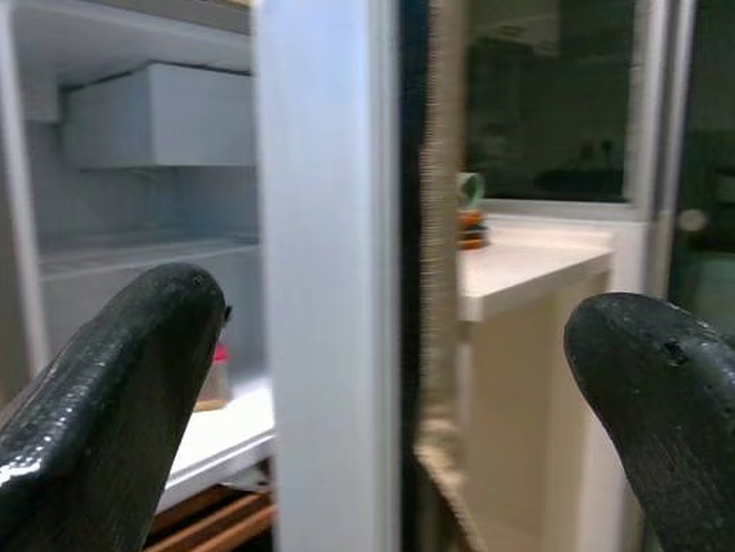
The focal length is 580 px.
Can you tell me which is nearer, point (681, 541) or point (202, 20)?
point (681, 541)

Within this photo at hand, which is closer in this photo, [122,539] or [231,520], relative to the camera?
[122,539]

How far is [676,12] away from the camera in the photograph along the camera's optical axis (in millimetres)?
1040

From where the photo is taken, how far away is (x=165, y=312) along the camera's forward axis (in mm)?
79

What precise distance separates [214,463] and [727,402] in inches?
19.36

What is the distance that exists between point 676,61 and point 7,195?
3.585ft

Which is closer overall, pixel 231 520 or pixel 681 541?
pixel 681 541

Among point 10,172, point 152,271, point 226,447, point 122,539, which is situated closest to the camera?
point 122,539

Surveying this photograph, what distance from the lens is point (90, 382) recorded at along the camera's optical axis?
0.06m

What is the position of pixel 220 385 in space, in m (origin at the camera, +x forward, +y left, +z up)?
(0.632, 0.163, -0.120)

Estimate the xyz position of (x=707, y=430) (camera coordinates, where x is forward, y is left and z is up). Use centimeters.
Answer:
(6.9, -4.0, -1.8)

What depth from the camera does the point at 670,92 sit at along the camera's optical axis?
105.6 centimetres

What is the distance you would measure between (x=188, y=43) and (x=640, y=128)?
89.2cm

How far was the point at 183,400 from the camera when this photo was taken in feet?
0.28

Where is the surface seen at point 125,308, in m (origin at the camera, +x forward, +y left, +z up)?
(0.076, 0.033, -0.004)

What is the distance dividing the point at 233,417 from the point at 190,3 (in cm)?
40.0

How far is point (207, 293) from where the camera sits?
0.315 feet

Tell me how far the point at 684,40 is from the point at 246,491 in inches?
41.39

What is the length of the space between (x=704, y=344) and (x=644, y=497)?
0.03m

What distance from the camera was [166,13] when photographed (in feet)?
1.54

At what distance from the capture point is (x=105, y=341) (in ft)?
0.23

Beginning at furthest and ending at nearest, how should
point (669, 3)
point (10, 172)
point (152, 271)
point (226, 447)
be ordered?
point (669, 3) > point (226, 447) > point (10, 172) > point (152, 271)

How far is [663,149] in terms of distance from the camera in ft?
3.51
